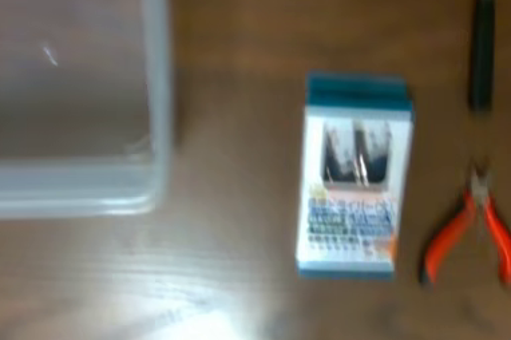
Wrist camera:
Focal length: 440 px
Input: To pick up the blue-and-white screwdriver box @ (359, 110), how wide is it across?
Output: 0.076 m.
